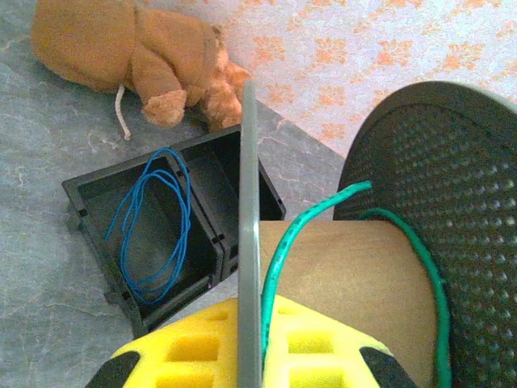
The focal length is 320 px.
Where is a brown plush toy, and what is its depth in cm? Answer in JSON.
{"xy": [110, 46], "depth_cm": 34.6}
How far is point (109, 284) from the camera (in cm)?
34.4
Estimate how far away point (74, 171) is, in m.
0.38
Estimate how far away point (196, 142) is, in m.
0.40
